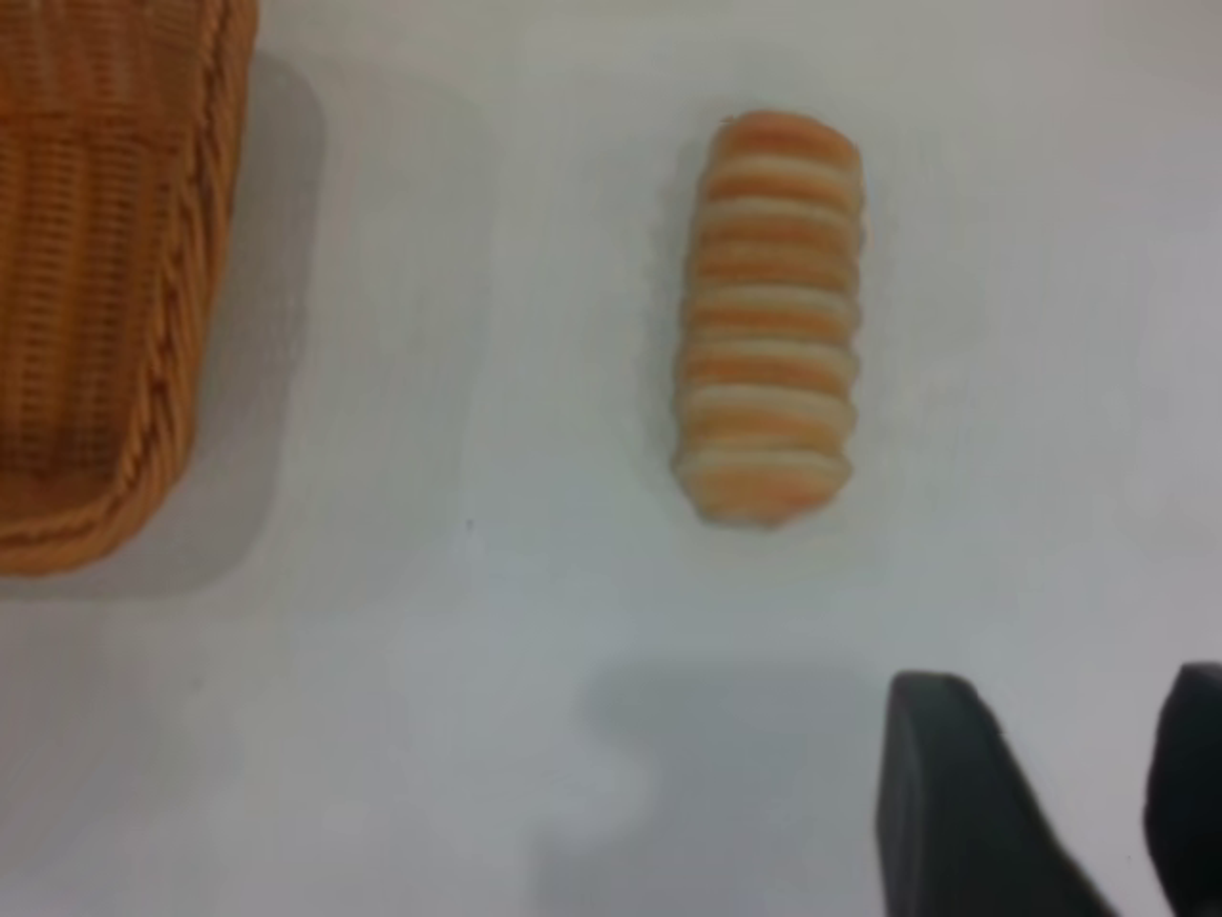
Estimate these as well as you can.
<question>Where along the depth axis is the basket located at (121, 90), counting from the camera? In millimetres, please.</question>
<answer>In this image, the depth of the basket located at (121, 90) is roughly 402 millimetres.</answer>
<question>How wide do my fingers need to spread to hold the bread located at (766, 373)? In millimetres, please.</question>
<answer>From the image, the width of the bread located at (766, 373) is estimated at 59 millimetres.</answer>
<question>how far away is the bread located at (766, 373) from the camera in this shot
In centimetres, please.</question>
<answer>The z-distance from the camera to the bread located at (766, 373) is 38.4 centimetres.</answer>
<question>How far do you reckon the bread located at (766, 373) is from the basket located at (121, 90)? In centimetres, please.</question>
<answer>Going straight from the bread located at (766, 373) to the basket located at (121, 90) covers 24.1 centimetres.</answer>
